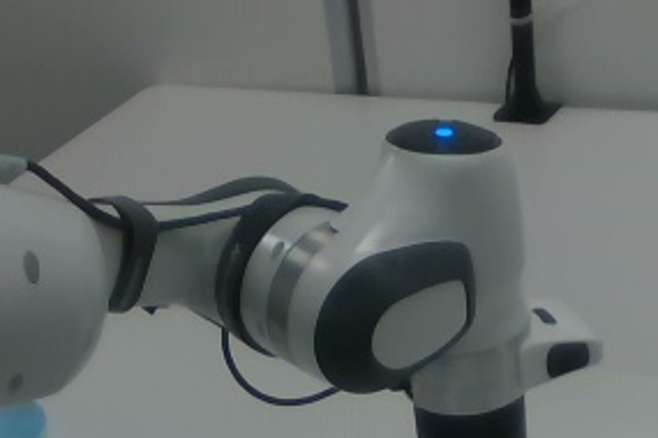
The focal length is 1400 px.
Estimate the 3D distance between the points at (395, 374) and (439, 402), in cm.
8.9
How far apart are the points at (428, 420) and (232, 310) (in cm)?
15.8
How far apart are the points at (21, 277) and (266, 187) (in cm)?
26.9
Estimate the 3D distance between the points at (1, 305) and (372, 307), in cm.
23.0
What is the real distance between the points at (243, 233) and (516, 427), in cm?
22.7
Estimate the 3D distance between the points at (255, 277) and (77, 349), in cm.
18.0
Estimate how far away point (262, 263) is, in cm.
81.4
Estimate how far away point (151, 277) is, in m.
0.821
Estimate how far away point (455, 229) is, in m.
0.811
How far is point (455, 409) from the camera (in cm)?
88.9
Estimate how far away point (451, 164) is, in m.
0.798
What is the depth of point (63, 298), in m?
0.643
